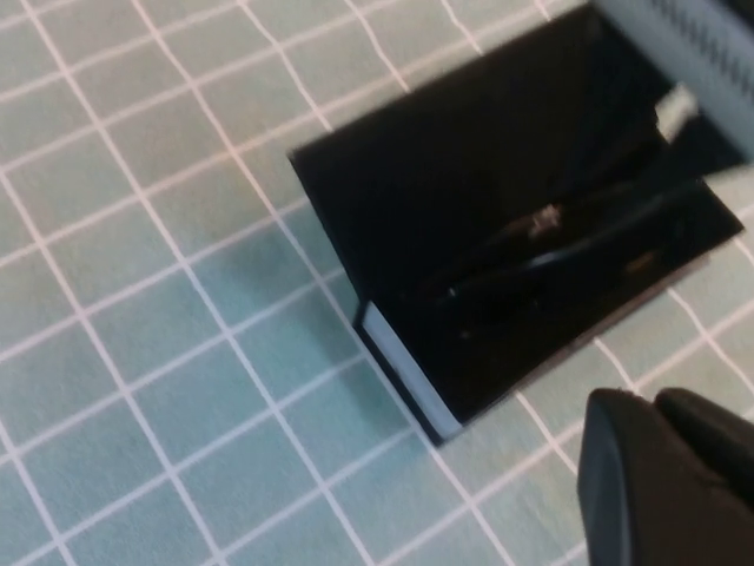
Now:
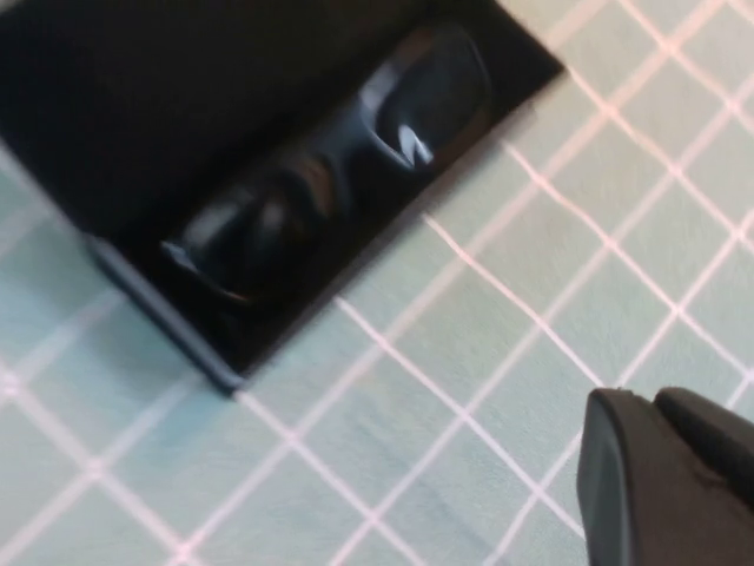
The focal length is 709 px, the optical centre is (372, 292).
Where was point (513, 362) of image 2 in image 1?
hidden
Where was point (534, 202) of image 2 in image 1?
[699, 351]
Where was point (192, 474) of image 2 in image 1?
[390, 511]
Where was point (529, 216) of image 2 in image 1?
[694, 367]
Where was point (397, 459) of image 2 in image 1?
[553, 541]
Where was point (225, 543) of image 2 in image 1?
out of view
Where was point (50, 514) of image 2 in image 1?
[284, 514]
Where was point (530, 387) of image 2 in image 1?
hidden
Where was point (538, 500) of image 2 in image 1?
out of view
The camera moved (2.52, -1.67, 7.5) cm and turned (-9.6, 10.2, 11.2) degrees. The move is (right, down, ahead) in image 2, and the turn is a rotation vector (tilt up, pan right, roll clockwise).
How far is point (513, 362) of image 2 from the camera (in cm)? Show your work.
Match in image 1: hidden, so can't triangulate
Depth ≈ 25.4 cm
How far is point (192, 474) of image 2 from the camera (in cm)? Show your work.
Match in image 1: (390, 511)
Lens distortion: small
With the camera's turn undone = (390, 511) rotated by (9.6, -10.2, -11.2) degrees = (295, 392)
Shift in x = 295 − 192 = 103 px
Pixels from centre = 295 − 372 = -77 px
Depth = (focal length × move right − pixels from centre × move ahead) / shift = (709 × 2.52 − (-77) × 7.5) / 103 = (1786.68 − (-577.5)) / 103 = 2364.18 / 103 = 23.0 cm
